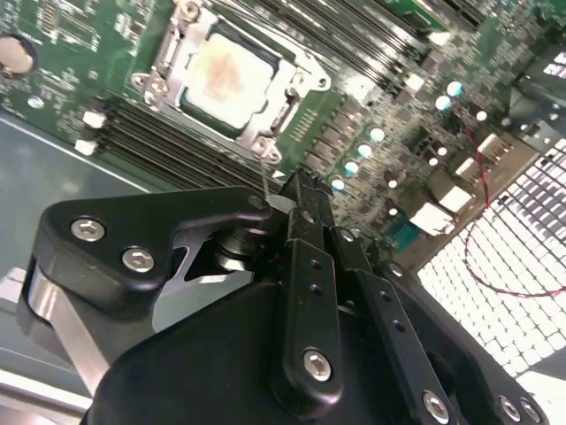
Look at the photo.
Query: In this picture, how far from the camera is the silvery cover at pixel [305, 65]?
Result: Approx. 200 mm
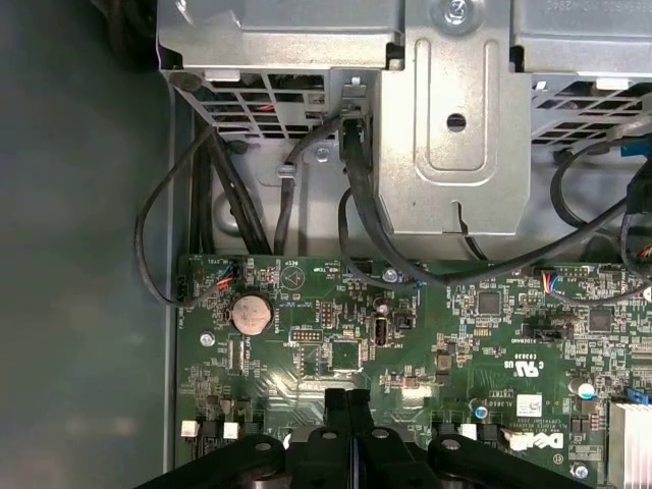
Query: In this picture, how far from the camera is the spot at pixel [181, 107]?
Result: Approx. 209 mm
